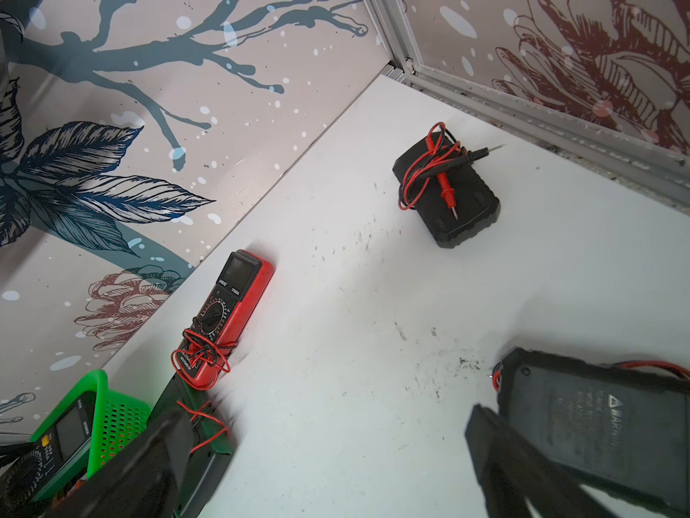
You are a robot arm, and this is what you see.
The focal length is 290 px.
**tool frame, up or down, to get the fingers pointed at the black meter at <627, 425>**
Down

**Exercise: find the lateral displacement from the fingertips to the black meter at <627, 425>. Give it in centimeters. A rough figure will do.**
Right: 16cm

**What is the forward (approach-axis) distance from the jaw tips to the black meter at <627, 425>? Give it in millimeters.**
42mm

